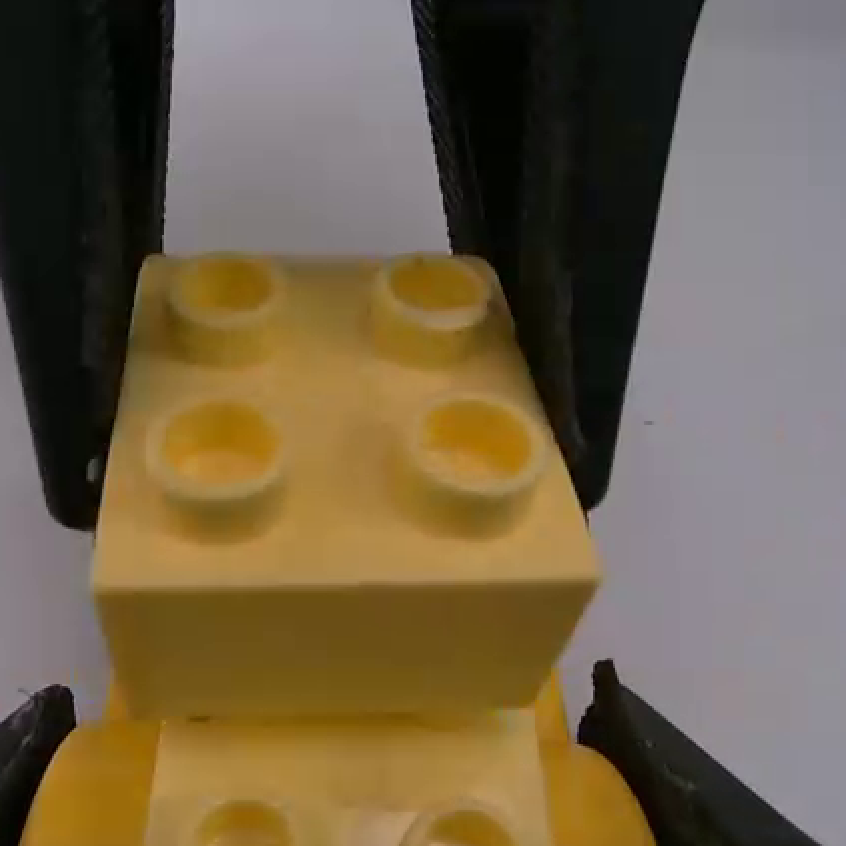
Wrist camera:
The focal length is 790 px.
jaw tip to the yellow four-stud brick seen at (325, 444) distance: 5.1 cm
